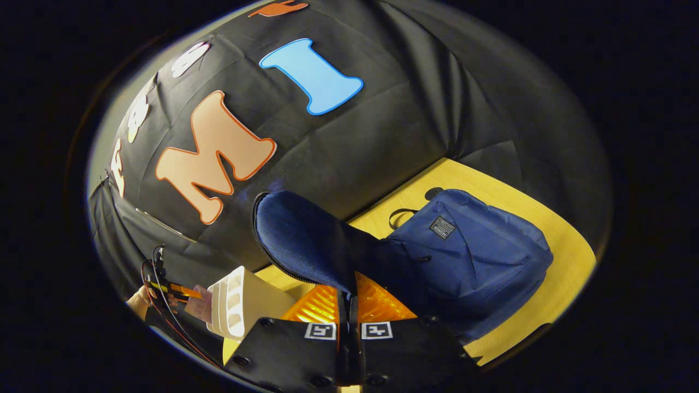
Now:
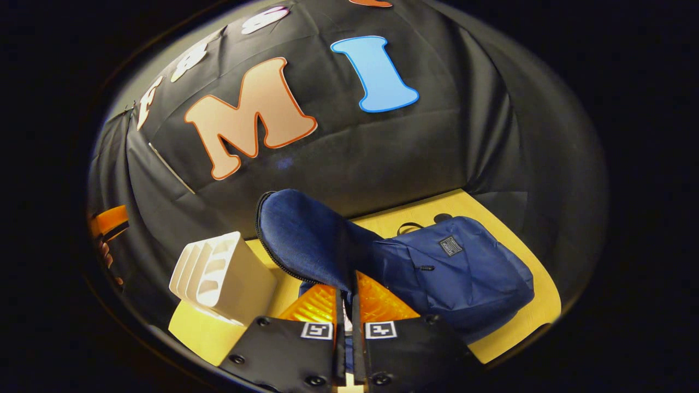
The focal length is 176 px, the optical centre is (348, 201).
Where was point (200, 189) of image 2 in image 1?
[199, 236]
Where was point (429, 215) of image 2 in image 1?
[419, 195]
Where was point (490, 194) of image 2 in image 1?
[476, 153]
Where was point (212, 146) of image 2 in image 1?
[191, 195]
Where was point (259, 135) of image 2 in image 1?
[227, 171]
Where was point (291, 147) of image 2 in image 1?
[261, 173]
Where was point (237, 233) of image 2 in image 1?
[242, 267]
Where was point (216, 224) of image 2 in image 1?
[228, 263]
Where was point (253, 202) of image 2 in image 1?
[250, 233]
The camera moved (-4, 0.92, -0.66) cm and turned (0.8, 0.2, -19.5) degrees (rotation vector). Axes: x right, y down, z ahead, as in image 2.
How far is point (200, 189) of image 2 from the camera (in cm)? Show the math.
Match in image 1: (199, 236)
Lens distortion: too large to triangulate
Depth by eye ≈ 49.4 cm
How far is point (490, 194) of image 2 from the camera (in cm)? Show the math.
Match in image 1: (476, 153)
Lens distortion: too large to triangulate
Depth by eye ≈ 50.1 cm
